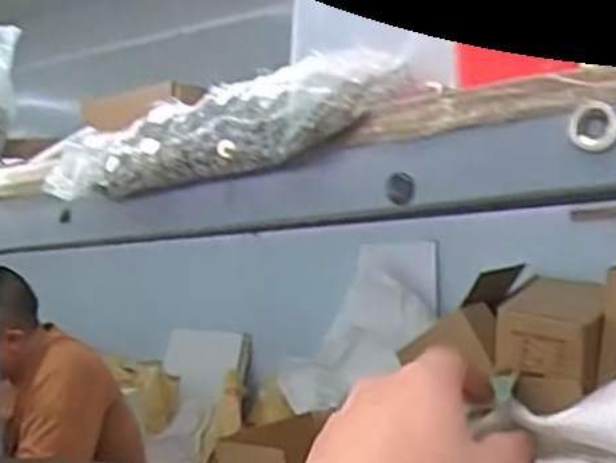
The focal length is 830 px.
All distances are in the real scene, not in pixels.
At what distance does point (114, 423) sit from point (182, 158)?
1.543m

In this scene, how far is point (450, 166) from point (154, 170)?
0.487ft

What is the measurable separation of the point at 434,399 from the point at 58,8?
1.322 meters

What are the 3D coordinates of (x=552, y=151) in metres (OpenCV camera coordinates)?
(0.094, -0.031, 0.323)

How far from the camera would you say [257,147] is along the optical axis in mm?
370

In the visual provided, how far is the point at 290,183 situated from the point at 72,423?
146.3 cm

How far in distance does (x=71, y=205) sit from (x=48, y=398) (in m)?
1.377

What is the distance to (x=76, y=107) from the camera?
1.556 meters

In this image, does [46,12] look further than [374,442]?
Yes

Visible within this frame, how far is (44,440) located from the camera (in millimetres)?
1669

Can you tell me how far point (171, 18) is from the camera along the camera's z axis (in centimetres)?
171.7

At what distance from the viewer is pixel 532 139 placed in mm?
330

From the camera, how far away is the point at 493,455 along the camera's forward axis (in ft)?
1.072

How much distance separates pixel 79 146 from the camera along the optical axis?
45.7 cm

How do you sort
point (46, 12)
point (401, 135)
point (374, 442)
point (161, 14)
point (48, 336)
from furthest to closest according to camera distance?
1. point (48, 336)
2. point (161, 14)
3. point (46, 12)
4. point (401, 135)
5. point (374, 442)

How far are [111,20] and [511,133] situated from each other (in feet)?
4.529

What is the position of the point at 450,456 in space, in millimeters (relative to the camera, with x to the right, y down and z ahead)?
(52, 83, 307)

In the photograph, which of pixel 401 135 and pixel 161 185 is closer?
pixel 401 135

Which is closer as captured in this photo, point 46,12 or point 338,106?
point 338,106

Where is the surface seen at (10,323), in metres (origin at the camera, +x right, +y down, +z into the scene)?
(-0.643, 0.198, 1.787)

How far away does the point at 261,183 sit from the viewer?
39.8 centimetres

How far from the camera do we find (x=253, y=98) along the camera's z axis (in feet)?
1.287

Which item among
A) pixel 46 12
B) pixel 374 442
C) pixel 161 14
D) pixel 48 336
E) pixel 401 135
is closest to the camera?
pixel 374 442
